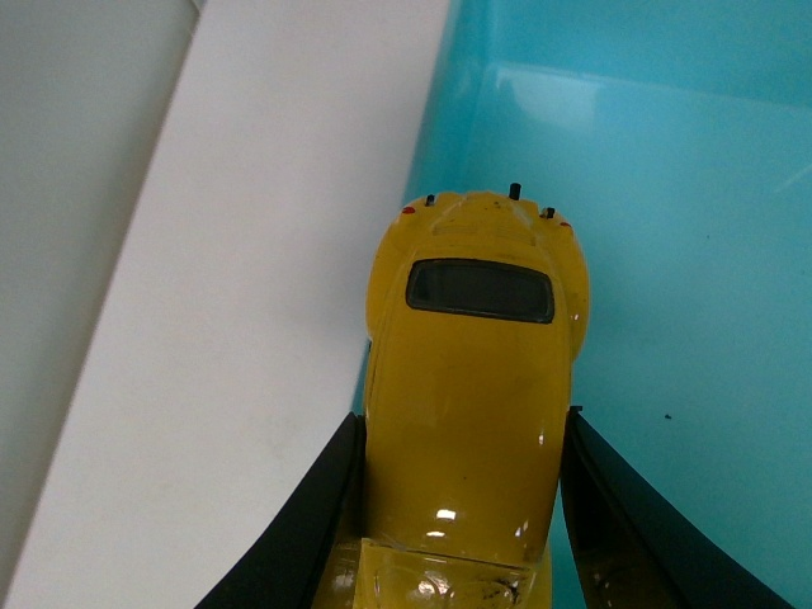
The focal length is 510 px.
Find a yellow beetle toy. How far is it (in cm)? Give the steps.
Pixel: (468, 379)
Edge pixels: (364, 394), (569, 402)
Apparent size = sqrt((569 - 364)**2 + (402 - 394)**2) = 205 px
Real size ~ 3.4 cm
Distance = focal length * real size / apparent size = 510 * 3.4 / 205 = 8.5 cm
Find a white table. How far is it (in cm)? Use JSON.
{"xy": [229, 317], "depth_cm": 26.7}
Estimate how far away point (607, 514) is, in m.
0.074
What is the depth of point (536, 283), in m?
0.088
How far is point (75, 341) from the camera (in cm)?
27.1
